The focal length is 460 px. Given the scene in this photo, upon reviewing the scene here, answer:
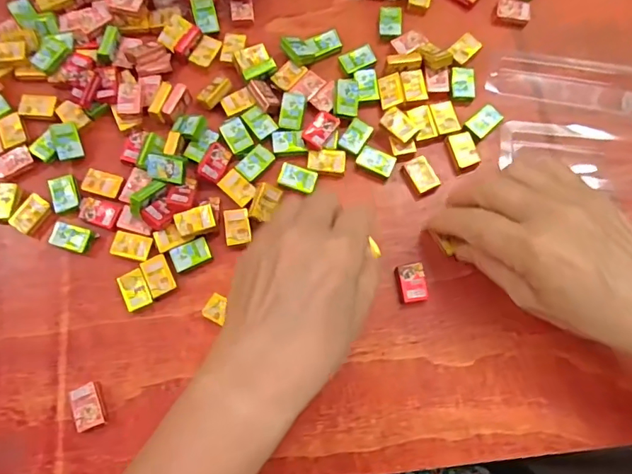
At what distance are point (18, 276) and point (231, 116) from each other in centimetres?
18.2

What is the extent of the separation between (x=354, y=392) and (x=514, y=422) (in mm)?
100

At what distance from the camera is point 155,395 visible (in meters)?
0.292

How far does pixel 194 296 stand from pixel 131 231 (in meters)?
0.061

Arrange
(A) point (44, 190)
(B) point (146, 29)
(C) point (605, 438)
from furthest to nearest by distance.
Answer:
(B) point (146, 29) > (A) point (44, 190) > (C) point (605, 438)

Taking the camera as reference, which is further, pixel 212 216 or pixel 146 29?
pixel 146 29

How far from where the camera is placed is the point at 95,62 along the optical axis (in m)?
0.342

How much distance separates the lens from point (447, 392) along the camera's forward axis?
292mm

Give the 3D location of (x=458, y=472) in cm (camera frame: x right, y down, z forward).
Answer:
(10.3, 17.1, 33.6)

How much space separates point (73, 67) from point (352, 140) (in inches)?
8.23

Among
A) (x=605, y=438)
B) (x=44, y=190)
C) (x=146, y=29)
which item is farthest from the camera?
(x=146, y=29)

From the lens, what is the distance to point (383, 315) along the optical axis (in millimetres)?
306

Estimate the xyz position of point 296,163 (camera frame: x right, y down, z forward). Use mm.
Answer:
(-14, -52, 326)

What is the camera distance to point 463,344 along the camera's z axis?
301mm

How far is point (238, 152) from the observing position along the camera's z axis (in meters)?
0.330

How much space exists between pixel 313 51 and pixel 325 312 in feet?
0.711

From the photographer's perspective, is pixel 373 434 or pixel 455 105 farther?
pixel 455 105

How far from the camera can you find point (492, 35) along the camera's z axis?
0.354 m

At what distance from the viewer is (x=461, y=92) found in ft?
1.115

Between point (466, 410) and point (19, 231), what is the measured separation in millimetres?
315

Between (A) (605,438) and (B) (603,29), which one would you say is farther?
(B) (603,29)

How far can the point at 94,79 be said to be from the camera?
326mm

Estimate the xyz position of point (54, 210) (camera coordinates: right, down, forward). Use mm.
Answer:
(-179, -18, 318)
